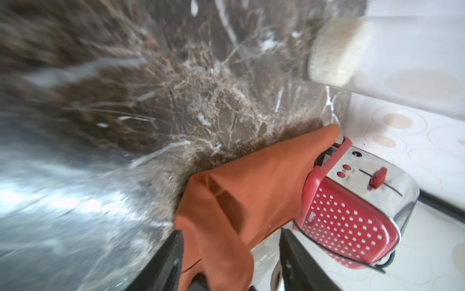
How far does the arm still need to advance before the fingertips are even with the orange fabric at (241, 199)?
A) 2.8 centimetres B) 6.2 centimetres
B) 6.2 centimetres
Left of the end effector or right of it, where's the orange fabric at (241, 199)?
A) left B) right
B) right
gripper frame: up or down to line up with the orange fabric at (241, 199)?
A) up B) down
B) down
